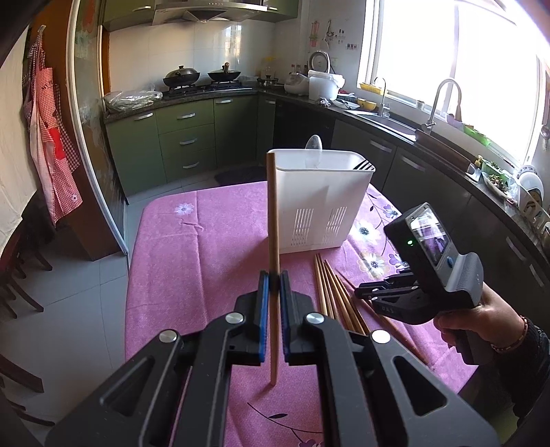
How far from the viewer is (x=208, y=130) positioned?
5.153 ft

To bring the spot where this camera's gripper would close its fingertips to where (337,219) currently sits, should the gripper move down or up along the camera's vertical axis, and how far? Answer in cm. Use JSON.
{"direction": "up", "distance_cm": 4.4}

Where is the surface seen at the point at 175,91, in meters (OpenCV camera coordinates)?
(-0.831, -1.146, 1.408)

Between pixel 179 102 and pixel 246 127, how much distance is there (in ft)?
2.145

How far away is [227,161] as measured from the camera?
1.874 meters

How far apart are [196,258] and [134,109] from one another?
1483 mm

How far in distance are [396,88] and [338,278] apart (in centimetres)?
165.4

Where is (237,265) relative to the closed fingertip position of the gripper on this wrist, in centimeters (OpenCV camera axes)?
(-5.6, 2.9, 19.7)

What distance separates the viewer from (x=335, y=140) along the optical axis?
43.33 inches

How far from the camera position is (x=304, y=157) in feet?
0.962

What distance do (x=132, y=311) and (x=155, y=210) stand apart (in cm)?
24.2

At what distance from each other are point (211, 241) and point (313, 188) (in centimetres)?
20.1

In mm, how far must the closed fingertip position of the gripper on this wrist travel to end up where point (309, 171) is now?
158

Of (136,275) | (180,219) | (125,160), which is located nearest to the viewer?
(136,275)

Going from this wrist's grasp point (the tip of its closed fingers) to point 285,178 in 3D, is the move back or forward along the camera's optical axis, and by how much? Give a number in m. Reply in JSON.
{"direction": "forward", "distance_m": 0.116}

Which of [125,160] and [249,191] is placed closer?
[249,191]

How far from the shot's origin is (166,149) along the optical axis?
1469 millimetres

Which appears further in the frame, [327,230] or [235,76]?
[235,76]

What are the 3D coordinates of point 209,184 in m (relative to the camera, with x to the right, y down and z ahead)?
(-0.566, -0.371, 1.810)

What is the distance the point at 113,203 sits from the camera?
1149 mm

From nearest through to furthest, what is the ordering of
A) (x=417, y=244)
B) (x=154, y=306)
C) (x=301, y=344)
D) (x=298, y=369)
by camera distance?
(x=301, y=344) → (x=417, y=244) → (x=298, y=369) → (x=154, y=306)

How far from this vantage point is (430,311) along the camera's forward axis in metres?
0.148

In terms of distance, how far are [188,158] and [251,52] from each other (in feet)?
4.507

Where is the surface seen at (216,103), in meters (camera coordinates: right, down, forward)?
(-0.448, -0.976, 1.449)

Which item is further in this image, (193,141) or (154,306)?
(193,141)

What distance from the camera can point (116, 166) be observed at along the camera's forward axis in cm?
128.7

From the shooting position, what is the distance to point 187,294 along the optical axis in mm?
280
